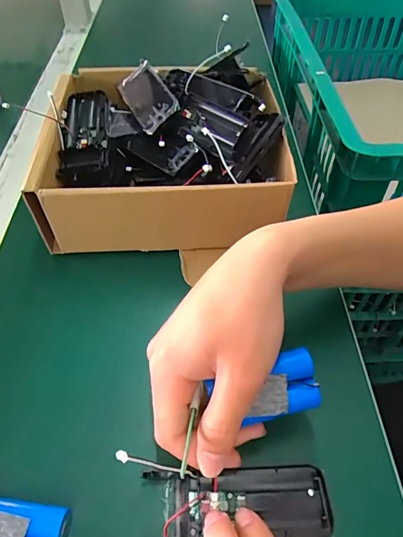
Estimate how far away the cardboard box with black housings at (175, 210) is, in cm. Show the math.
Edges: (38, 137), (283, 220)
Real size ≈ 24.4 cm
Apparent size = sqrt((283 - 38)^2 + (220 - 137)^2) = 259 px
Focal length ≈ 400 px
Depth = focal length * real size / apparent size = 400 * 24.4 / 259 = 37.7 cm
